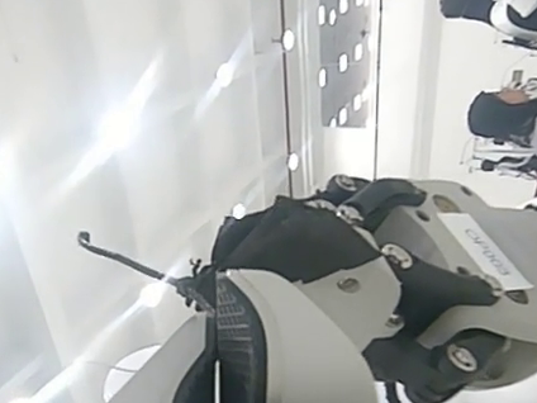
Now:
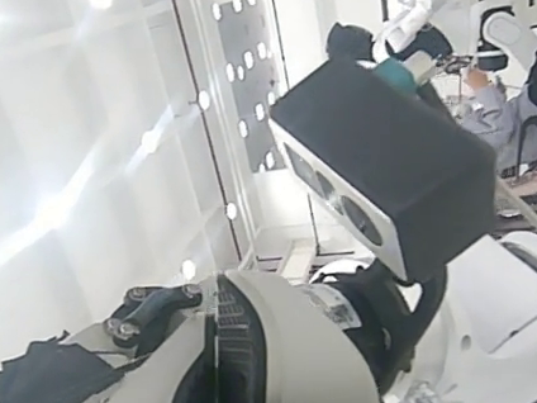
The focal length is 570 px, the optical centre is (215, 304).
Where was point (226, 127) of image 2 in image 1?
[304, 73]
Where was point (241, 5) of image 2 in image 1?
out of view
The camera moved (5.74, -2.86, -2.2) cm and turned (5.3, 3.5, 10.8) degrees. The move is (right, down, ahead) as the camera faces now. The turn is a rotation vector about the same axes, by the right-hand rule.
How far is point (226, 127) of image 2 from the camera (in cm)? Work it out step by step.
In image 1: (304, 73)
Lens distortion: small
Without the rotation = (304, 73) rotated by (-5.3, -3.5, -10.8) degrees = (228, 124)
Shift in y = 124 - 127 = -3 px, too small to triangulate
Depth by eye ≈ 660.1 cm
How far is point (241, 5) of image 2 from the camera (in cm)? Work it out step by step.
In image 1: out of view, so can't triangulate
Depth by eye ≈ 622.5 cm
